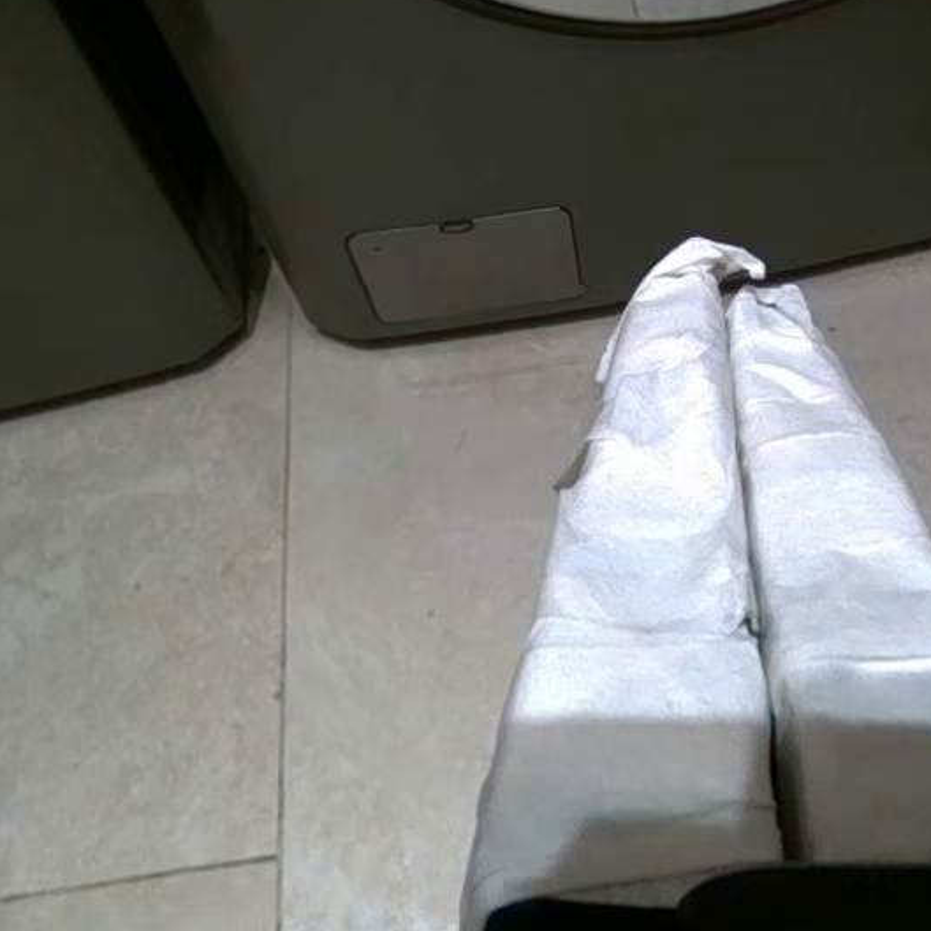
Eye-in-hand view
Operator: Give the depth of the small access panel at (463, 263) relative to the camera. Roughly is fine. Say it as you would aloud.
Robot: eighty-five centimetres
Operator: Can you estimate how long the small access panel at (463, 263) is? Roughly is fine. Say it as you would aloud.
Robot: sixteen centimetres
